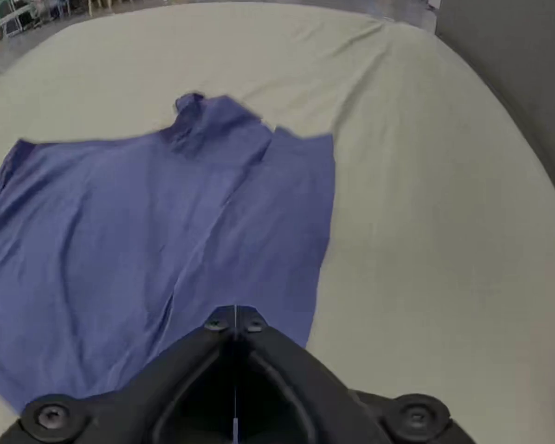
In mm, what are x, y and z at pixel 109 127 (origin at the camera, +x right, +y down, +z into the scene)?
(-285, -159, 367)

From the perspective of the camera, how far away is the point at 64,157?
1.023 feet

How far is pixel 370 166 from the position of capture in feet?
1.146

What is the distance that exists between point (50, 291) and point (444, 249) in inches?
18.14

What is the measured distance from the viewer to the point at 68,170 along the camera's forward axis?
0.299m

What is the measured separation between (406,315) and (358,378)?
8.0cm

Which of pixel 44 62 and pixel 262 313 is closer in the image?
pixel 262 313

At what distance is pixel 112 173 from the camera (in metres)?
0.291

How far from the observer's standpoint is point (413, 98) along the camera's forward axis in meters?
0.469

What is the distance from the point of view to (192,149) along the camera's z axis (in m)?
0.321

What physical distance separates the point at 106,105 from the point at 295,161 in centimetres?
39.5

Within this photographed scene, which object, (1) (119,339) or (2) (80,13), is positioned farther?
(2) (80,13)

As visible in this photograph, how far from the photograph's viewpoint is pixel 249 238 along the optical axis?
10.67 inches

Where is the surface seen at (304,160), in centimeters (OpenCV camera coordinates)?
(3.5, -7.8, 33.2)

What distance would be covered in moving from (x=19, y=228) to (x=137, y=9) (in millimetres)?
4658

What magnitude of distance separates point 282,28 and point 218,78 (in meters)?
0.376

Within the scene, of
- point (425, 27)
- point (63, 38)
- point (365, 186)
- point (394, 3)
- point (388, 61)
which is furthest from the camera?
point (394, 3)

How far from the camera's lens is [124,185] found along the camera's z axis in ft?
0.931

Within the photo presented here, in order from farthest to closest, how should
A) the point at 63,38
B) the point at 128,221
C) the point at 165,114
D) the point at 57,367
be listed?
the point at 63,38 > the point at 165,114 > the point at 128,221 > the point at 57,367

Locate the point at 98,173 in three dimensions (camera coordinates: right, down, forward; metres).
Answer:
(-0.239, -0.061, 0.292)

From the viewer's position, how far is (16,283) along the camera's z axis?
0.205m

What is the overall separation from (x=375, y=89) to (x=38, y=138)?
685 mm

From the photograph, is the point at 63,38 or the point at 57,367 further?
the point at 63,38
